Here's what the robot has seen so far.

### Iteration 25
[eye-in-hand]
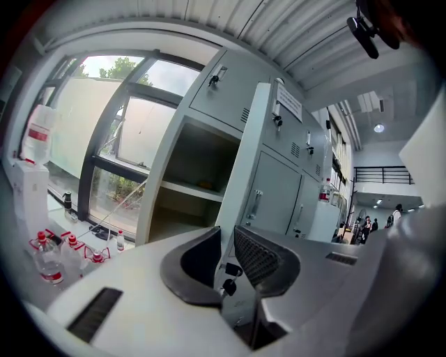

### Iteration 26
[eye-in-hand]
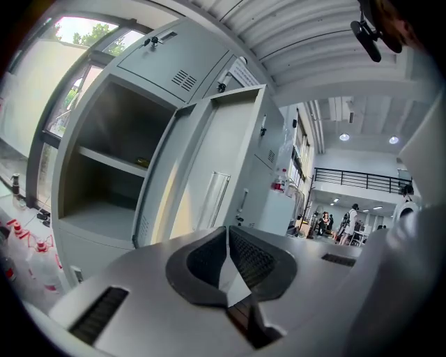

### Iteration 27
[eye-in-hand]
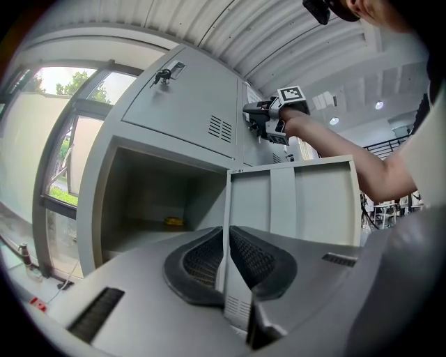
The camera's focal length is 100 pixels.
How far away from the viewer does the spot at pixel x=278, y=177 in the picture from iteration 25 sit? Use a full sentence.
The spot at pixel x=278, y=177 in the picture from iteration 25 has a depth from the camera of 0.414m.
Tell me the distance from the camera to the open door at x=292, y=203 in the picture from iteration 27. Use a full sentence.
The camera sees the open door at x=292, y=203 in the picture from iteration 27 at a depth of 0.160m.
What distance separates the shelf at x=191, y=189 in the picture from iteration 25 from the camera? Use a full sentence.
Along the camera's viewing axis, the shelf at x=191, y=189 in the picture from iteration 25 is 0.344m out.
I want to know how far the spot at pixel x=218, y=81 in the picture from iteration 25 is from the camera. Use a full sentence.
From the look of it, the spot at pixel x=218, y=81 in the picture from iteration 25 is 0.316m from the camera.
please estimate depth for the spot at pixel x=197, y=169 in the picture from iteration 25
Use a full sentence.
The distance from the camera to the spot at pixel x=197, y=169 in the picture from iteration 25 is 0.671m.
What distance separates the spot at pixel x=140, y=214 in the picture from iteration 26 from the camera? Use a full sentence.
The spot at pixel x=140, y=214 in the picture from iteration 26 has a depth from the camera of 0.240m.
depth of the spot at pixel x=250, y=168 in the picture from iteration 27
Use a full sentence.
The z-distance from the camera to the spot at pixel x=250, y=168 in the picture from iteration 27 is 0.221m.
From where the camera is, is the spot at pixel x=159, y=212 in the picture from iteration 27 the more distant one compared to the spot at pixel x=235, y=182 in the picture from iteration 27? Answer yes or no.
Yes
